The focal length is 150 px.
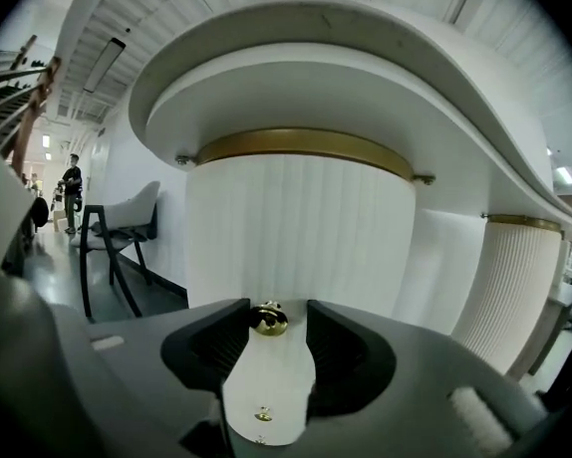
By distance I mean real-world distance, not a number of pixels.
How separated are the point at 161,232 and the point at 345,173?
1.170 m

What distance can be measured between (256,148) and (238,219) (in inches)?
2.05

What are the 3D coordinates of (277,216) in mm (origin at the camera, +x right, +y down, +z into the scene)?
(-6, -8, 99)

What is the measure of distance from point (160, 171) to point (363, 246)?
123.3 centimetres

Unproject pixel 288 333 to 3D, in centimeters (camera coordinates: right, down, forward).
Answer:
(0.3, 8.4, 10.6)

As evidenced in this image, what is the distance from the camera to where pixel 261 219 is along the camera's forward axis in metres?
0.100

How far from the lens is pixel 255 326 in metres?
0.099

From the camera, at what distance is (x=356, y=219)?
10.1cm

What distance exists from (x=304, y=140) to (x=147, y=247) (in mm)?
1362

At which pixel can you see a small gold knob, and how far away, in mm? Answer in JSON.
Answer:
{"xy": [269, 319], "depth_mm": 98}

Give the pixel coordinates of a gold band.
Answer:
(307, 142)

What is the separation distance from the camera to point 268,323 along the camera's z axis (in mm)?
98

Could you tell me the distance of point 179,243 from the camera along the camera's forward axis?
81.2 cm

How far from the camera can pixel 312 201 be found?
0.321 ft

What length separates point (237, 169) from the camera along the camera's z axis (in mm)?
98

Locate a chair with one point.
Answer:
(123, 227)

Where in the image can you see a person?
(72, 189)

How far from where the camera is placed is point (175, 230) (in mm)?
809
